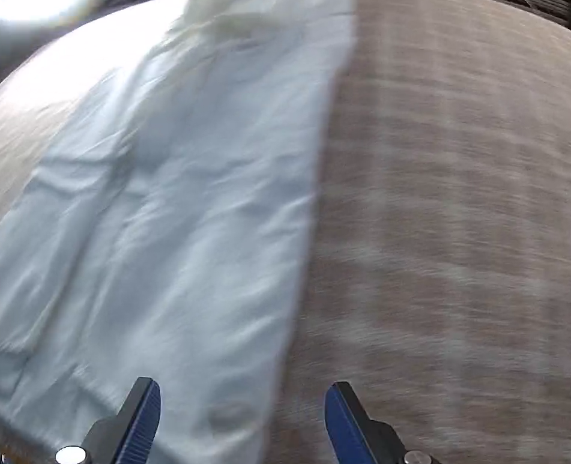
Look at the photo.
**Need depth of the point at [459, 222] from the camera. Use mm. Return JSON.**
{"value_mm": 208}

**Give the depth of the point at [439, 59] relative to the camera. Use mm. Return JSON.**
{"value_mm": 319}

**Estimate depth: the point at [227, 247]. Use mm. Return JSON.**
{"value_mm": 208}

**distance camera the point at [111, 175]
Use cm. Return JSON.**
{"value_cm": 26.5}

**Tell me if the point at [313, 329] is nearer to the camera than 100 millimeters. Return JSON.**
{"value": false}

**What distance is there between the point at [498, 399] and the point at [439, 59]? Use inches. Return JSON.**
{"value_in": 12.2}

